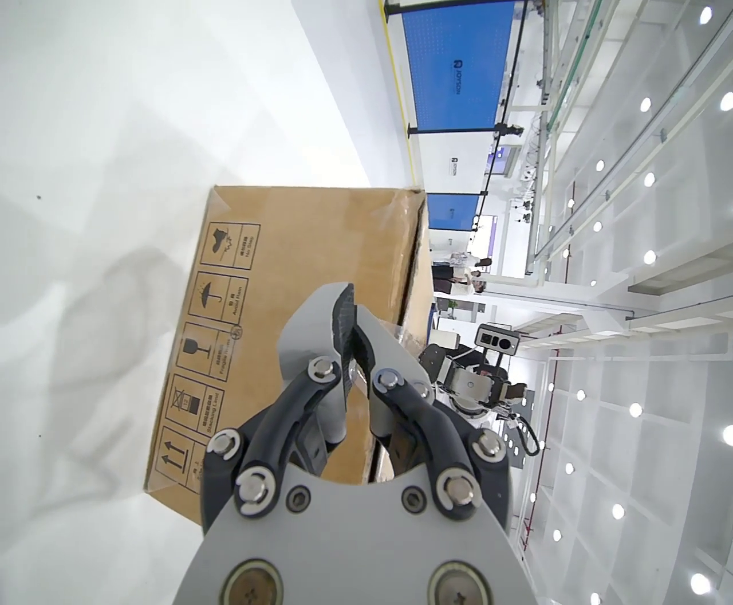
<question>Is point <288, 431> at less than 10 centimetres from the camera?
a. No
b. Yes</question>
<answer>b</answer>
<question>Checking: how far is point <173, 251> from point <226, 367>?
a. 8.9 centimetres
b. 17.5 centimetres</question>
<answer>a</answer>
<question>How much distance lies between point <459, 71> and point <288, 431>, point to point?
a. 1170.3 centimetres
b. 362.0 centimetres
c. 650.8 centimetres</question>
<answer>b</answer>
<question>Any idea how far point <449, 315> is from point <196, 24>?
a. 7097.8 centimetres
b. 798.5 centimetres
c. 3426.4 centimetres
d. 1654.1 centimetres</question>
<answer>b</answer>
